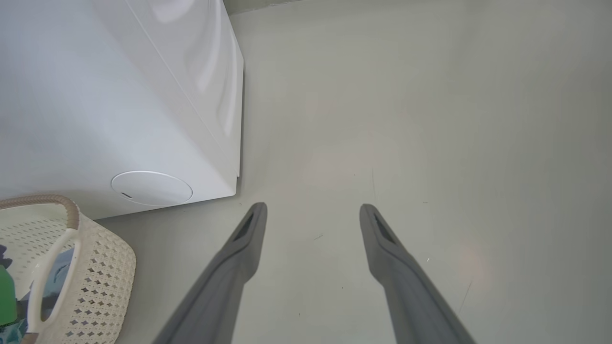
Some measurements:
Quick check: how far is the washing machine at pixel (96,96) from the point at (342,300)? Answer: 32.3 centimetres.
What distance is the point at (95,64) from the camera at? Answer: 17.3 centimetres.
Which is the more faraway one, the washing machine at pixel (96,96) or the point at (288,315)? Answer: The point at (288,315).
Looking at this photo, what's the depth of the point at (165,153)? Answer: 26.6 centimetres.
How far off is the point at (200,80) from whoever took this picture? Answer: 29.6 centimetres.
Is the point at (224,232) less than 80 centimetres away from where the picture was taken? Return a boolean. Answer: True
